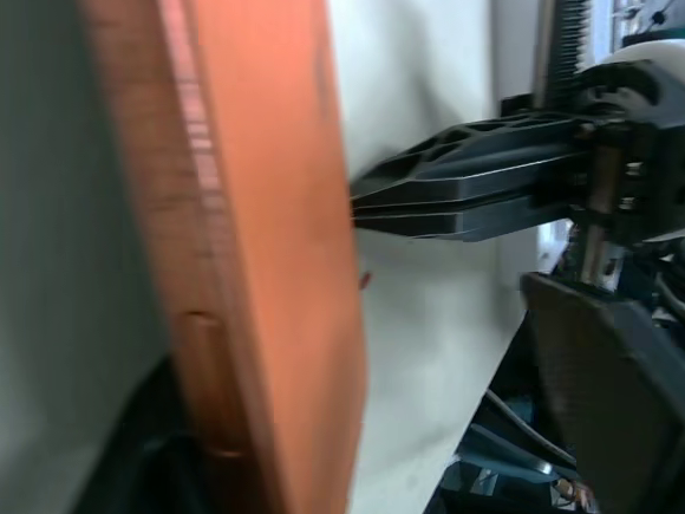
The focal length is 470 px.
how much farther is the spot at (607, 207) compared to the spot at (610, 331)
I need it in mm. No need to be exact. 65 millimetres.
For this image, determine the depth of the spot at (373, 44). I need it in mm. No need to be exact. 129 millimetres.
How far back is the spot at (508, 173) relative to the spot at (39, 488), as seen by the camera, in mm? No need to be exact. 52 millimetres.
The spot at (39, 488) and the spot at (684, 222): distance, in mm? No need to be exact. 166 millimetres.
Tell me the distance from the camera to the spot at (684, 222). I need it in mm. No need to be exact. 134 millimetres.
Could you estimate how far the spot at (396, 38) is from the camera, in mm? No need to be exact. 141 millimetres.
